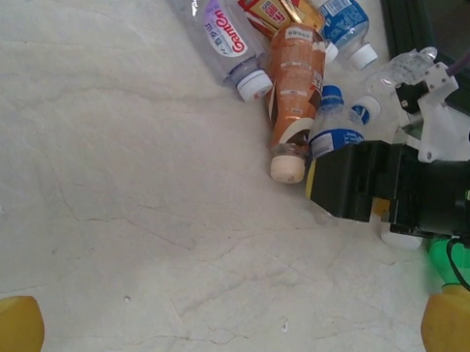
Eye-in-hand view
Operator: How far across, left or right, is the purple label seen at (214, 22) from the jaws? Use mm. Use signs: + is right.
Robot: -14
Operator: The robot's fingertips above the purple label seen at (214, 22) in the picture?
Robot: no
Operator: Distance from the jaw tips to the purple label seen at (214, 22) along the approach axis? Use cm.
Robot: 31
